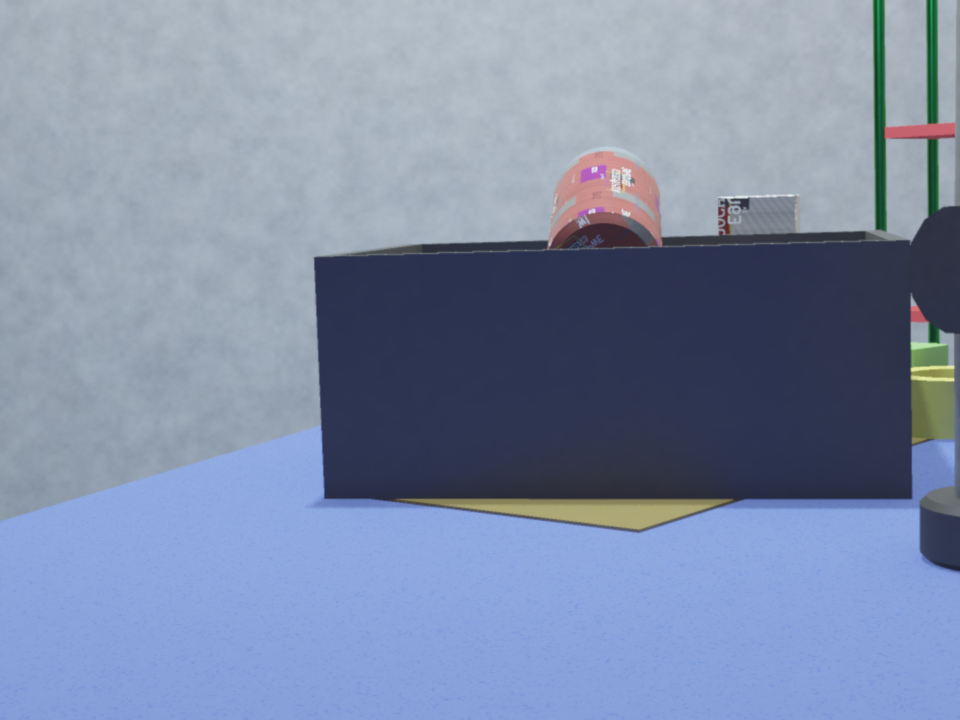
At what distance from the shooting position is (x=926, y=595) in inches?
31.69

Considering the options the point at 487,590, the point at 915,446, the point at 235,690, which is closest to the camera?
the point at 235,690

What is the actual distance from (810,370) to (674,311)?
9.7 centimetres

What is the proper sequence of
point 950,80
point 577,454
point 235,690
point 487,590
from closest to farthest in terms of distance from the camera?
point 235,690
point 487,590
point 577,454
point 950,80

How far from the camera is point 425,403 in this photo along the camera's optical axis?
109.9 cm

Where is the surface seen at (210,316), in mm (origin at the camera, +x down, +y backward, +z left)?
(-104, -3800, 643)

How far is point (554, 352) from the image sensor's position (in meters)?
1.08

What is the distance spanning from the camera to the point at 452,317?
1089mm

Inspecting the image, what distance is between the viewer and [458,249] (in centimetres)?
137.6

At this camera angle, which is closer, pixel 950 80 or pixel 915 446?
pixel 915 446

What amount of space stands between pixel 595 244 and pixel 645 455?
16.1 centimetres

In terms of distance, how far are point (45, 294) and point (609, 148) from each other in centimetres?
278.9

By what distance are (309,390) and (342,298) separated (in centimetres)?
273.6

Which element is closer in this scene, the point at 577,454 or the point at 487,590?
the point at 487,590

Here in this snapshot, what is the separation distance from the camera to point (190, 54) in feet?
12.27

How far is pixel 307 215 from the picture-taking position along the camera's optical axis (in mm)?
3778

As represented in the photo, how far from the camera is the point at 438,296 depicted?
1.09 meters

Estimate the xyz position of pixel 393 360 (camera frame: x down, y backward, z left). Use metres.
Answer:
(0.000, -1.100, 0.060)

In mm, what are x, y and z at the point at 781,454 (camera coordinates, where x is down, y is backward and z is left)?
(63, -1058, -200)

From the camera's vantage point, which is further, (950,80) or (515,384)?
(950,80)

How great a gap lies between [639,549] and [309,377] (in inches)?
115.17

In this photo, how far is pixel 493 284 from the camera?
1.08m

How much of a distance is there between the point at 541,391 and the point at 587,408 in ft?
0.11
